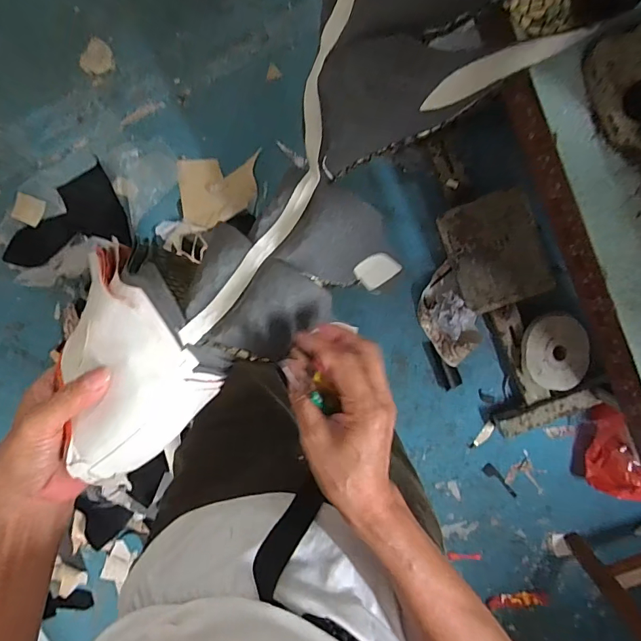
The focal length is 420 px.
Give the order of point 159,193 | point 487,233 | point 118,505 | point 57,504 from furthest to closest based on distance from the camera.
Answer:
1. point 118,505
2. point 159,193
3. point 487,233
4. point 57,504

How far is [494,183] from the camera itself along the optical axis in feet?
3.059

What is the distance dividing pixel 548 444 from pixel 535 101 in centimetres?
102.1

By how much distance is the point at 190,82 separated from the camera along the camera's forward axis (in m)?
0.999

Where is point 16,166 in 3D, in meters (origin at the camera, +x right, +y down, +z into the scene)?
(-0.765, -0.389, 1.050)

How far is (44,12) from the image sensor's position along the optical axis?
99.7cm

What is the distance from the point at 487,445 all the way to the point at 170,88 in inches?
47.15

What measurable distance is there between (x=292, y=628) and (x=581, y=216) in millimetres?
353

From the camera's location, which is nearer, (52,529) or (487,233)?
(52,529)

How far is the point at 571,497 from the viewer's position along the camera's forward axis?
42.95 inches

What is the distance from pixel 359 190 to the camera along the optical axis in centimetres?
101.6

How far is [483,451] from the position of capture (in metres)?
1.099

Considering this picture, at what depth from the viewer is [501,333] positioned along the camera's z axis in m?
1.036

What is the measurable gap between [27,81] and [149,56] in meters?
0.318

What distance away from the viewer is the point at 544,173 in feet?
1.106

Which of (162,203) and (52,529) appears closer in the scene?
(52,529)

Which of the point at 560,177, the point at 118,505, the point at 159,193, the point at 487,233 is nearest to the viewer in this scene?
the point at 560,177

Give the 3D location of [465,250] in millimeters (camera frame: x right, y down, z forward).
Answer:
(336, -164, 969)

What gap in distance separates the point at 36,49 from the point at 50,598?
145.1 centimetres

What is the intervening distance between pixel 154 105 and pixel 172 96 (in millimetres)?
50

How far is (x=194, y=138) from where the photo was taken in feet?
3.340

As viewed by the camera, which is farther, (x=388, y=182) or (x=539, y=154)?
(x=388, y=182)

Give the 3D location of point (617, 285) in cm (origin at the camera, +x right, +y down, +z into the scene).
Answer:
(23.2, -2.7, 32.6)
